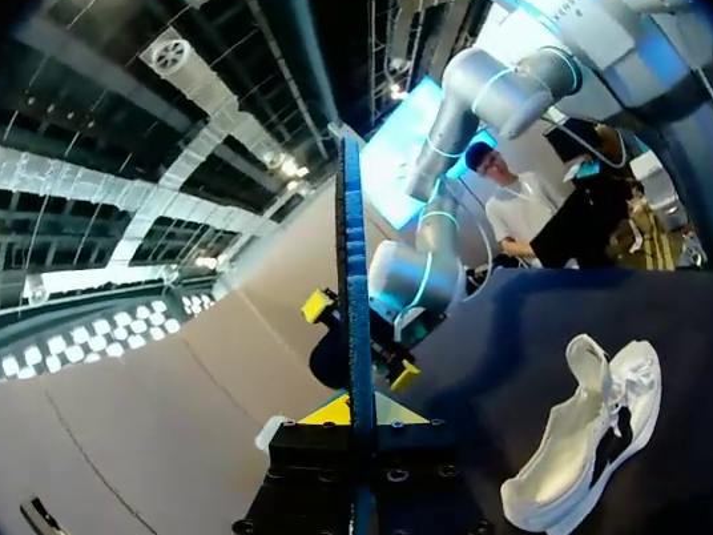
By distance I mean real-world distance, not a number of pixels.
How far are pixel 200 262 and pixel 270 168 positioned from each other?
2.947 m

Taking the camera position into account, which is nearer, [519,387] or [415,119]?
[519,387]

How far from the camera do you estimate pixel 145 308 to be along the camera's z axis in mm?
5136

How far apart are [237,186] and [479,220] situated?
5453mm

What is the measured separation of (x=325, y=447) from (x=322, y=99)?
6.429 meters

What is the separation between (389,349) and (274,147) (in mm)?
5943

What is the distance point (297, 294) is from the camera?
104.45 inches

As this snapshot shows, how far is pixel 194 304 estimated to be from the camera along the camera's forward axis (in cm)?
626.1

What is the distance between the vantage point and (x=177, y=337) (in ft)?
7.108

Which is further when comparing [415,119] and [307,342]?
[307,342]

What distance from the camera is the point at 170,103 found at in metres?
3.044

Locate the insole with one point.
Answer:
(355, 359)

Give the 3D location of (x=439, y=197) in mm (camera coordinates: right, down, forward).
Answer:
(182, -156, 590)

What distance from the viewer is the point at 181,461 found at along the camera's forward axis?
1.228 m

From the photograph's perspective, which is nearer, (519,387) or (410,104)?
(519,387)

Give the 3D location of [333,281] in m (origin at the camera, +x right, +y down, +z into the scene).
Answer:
(-0.212, 0.126, 2.557)

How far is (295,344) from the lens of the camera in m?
2.752

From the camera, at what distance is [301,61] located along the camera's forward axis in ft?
13.686
